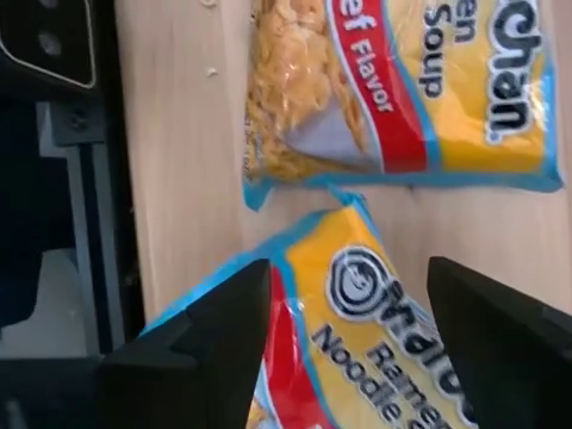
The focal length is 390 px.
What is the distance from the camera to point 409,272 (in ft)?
0.541

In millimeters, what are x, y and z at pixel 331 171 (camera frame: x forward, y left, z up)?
(144, -17, 16)

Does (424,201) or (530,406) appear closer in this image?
(530,406)

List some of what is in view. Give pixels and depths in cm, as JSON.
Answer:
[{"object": "blue-edged packet", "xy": [364, 334], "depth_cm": 11.7}]

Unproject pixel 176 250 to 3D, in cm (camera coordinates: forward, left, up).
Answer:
(18.1, 4.9, -1.7)

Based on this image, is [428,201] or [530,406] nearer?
[530,406]

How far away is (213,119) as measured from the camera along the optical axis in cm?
17.6

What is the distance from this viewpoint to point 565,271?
15.5 cm

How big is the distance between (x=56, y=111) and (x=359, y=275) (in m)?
0.150

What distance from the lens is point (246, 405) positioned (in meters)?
0.082

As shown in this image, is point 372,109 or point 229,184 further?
point 229,184

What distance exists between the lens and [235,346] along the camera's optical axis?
0.073 meters

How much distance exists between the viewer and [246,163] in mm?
152

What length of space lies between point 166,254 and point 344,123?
0.104 m

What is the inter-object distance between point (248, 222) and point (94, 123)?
0.081 m

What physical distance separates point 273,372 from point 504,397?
7.1 cm

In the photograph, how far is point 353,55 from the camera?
12.1 centimetres

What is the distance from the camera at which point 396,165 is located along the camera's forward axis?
0.135m
